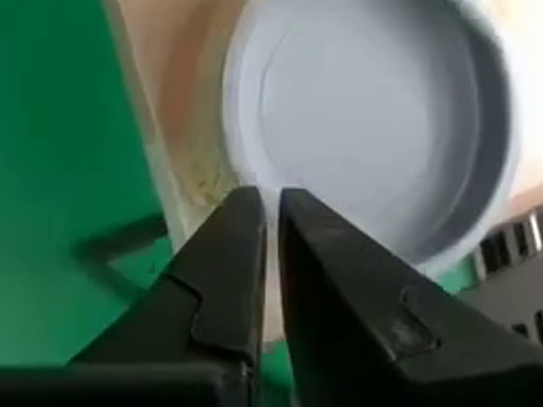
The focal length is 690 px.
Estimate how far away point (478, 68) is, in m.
0.125
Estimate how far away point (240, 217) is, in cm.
9.3
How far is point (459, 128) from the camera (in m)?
0.124
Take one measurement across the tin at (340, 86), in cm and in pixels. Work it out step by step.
Actual span ≈ 6.9 cm
Opposite edges: (178, 44), (519, 132)
Span in pixels = √((519 − 178)² + (132 − 44)²) = 352 px
